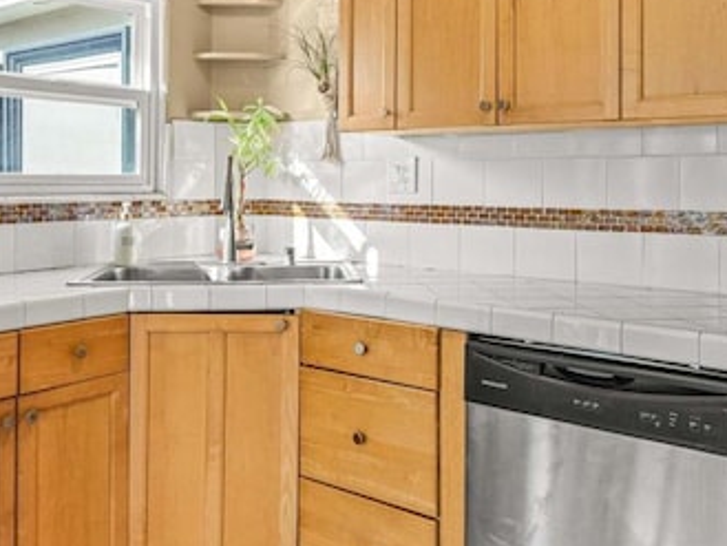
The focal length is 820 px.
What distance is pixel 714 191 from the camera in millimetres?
2179

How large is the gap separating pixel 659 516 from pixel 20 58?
2.35m

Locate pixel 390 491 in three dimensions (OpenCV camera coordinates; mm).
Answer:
(71, 568, 2165)

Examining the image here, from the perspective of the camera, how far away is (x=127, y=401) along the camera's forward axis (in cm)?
227

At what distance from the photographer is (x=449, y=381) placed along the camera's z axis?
2028mm

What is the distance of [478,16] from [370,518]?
4.67ft

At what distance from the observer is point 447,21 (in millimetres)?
2364

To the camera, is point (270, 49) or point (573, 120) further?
point (270, 49)

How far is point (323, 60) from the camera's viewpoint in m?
3.00

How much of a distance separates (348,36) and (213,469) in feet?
4.57

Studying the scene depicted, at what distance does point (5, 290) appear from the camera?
2.21 metres

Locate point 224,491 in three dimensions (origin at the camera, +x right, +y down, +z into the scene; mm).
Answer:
(-389, 611, 2343)

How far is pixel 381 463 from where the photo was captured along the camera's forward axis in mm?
2177

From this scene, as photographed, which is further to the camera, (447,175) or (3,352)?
(447,175)

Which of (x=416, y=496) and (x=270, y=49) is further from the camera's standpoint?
(x=270, y=49)

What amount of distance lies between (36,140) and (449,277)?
4.80 feet

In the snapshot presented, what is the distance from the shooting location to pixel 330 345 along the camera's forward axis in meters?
2.25

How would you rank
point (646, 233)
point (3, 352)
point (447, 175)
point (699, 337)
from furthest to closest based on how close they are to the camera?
point (447, 175)
point (646, 233)
point (3, 352)
point (699, 337)

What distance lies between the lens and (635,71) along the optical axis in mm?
2013

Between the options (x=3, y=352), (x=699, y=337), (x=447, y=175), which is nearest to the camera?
(x=699, y=337)

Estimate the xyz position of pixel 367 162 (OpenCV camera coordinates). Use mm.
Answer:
(17, -404, 2947)

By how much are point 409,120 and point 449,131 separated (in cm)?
14

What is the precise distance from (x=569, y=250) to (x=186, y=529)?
1.37 m
